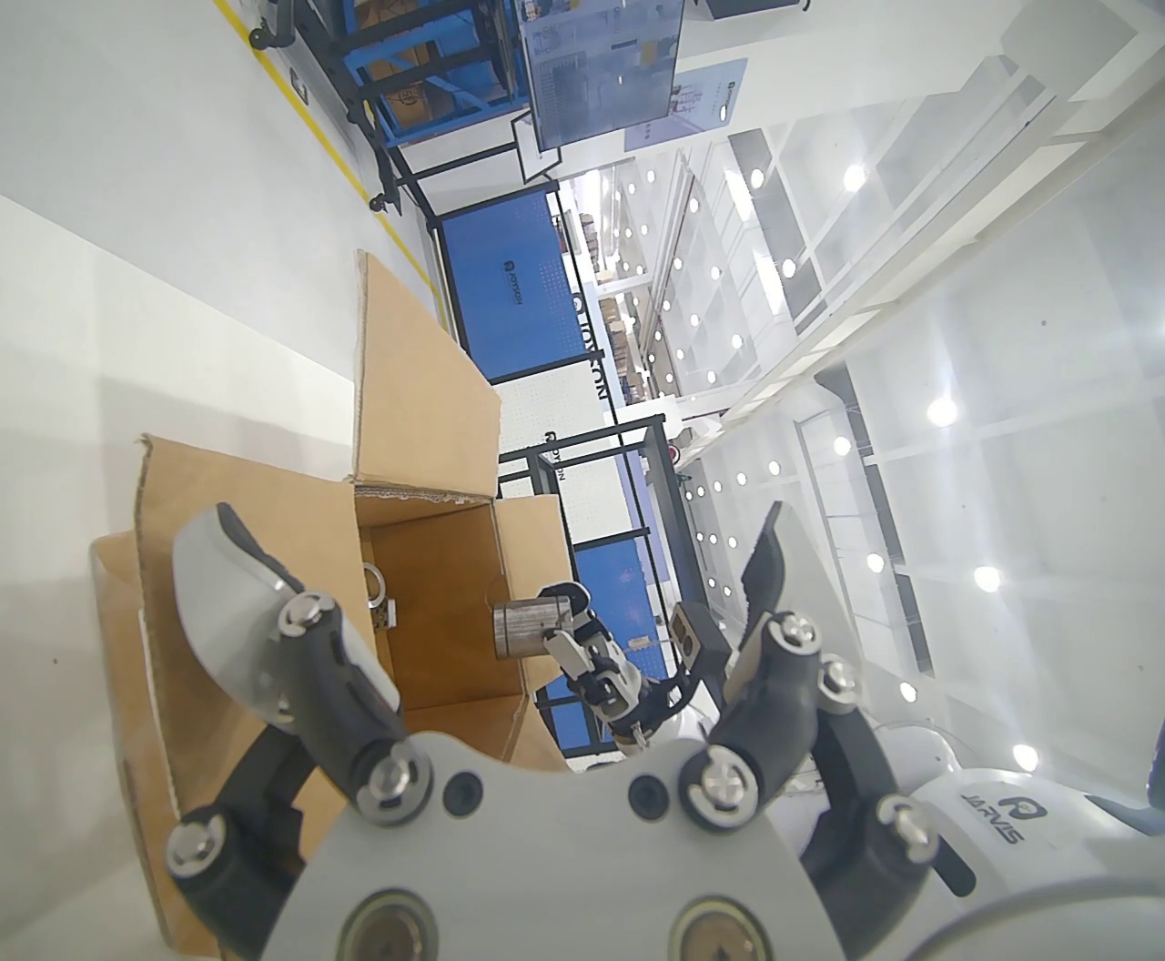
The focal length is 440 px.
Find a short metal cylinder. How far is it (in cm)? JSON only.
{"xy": [520, 622], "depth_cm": 37.6}
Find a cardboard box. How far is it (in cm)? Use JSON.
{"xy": [406, 415], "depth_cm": 25.3}
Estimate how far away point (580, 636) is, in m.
0.426
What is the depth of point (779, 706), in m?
0.068
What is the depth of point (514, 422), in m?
3.293
